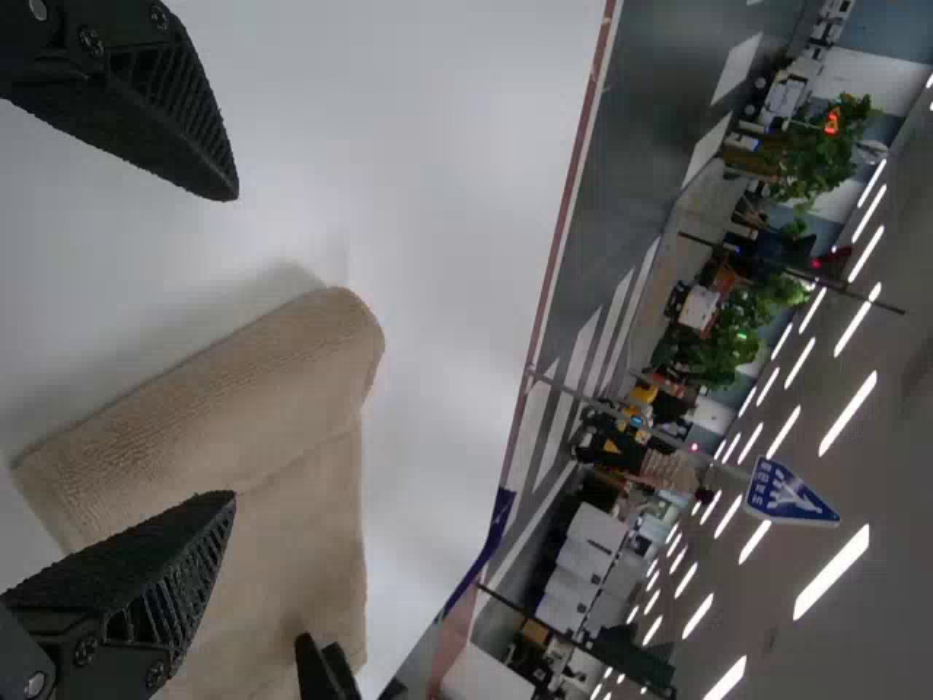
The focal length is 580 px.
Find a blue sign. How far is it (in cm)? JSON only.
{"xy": [779, 496], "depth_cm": 315.8}
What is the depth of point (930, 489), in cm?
411.7
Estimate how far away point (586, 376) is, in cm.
592.9
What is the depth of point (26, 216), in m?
0.190
